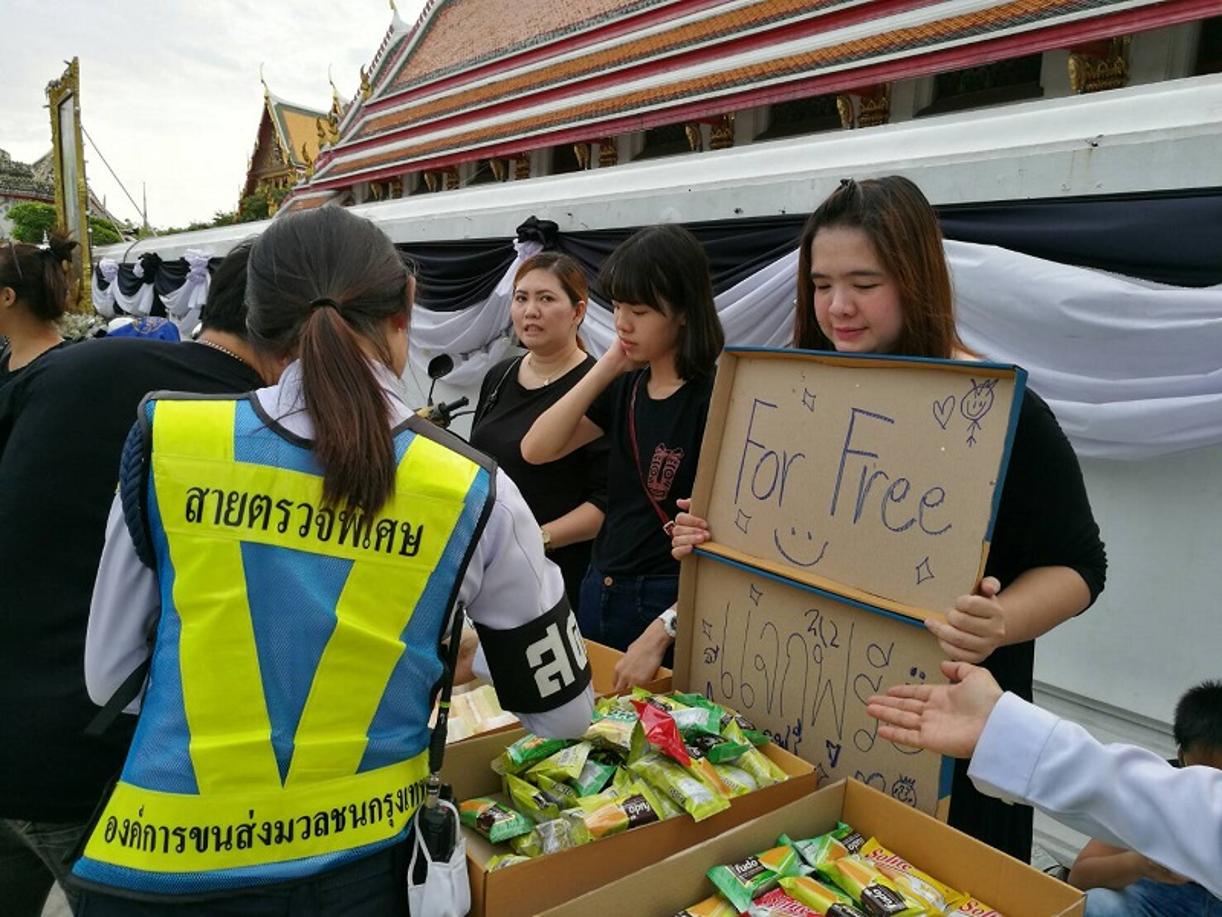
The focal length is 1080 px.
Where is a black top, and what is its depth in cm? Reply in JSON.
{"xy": [1019, 549], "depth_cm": 143.4}
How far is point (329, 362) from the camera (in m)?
1.179
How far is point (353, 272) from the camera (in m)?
1.249
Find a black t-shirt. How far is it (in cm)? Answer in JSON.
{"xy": [550, 476], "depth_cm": 238.9}
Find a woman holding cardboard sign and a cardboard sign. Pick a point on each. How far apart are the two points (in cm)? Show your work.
Woman holding cardboard sign: pixel (1040, 488), depth ≈ 140.2 cm
Cardboard sign: pixel (859, 469), depth ≈ 149.0 cm
Difference across the image ≈ 21.7 cm
Depth difference = 149.0 − 140.2 = 8.8 cm
Distance = √(difference across the image² + depth difference²) = √(21.7² + 8.8²) = 23.4 cm
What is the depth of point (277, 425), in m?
1.167
